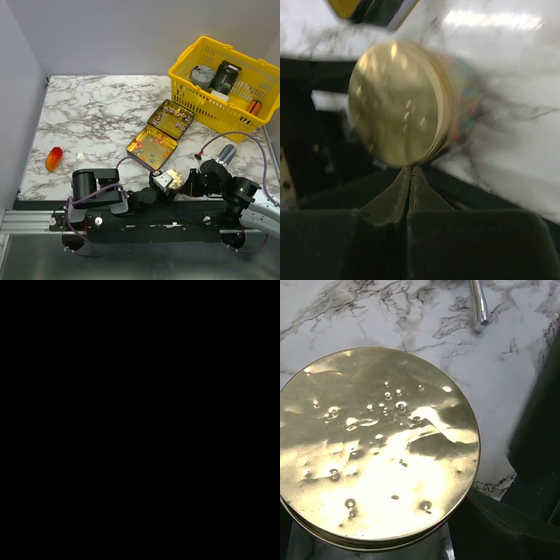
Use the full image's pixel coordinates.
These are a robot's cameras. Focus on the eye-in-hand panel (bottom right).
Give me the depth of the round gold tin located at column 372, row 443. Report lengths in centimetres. About 9.7 centimetres.
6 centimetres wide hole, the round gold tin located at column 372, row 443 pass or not No.
